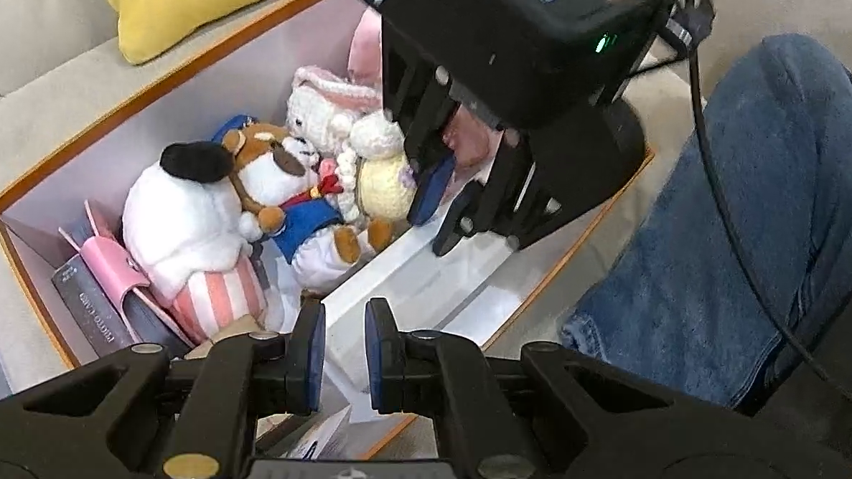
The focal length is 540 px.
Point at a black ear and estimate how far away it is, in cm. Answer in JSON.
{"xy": [205, 163], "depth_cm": 29.0}
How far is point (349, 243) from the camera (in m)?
0.305
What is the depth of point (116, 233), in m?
0.319
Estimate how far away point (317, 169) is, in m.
0.339
